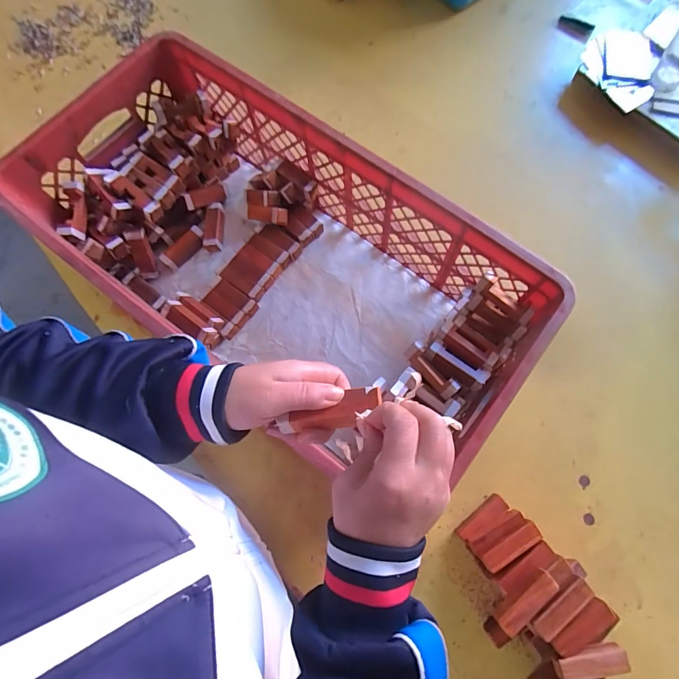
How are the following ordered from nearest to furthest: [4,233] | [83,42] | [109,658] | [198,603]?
[109,658]
[198,603]
[83,42]
[4,233]

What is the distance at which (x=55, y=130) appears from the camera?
51.3cm

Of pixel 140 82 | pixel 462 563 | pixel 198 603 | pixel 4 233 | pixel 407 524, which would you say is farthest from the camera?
pixel 4 233

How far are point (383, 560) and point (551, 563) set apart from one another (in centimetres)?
32.6

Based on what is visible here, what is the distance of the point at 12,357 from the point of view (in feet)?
0.936

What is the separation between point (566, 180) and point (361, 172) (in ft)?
1.289

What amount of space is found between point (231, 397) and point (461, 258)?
359 millimetres

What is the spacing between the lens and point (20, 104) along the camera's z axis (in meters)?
0.765

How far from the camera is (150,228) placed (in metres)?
0.594

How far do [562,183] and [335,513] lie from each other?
0.664 m

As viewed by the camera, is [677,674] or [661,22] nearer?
[677,674]

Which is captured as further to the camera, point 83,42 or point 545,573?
point 83,42

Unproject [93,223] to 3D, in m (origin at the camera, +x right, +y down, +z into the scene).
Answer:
(-0.344, -0.163, 0.572)

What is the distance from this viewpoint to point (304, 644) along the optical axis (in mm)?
226

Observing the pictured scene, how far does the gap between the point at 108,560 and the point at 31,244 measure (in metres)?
1.896

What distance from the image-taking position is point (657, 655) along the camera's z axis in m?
0.442

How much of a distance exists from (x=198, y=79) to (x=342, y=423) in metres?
0.564

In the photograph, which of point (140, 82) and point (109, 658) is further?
point (140, 82)

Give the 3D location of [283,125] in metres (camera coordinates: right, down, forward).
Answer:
(-0.073, -0.288, 0.534)

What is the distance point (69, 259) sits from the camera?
0.452 m

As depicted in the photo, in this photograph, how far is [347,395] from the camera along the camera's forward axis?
0.936ft

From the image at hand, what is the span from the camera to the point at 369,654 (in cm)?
21.0

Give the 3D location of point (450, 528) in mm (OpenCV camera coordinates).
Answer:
(153, 259, 504)
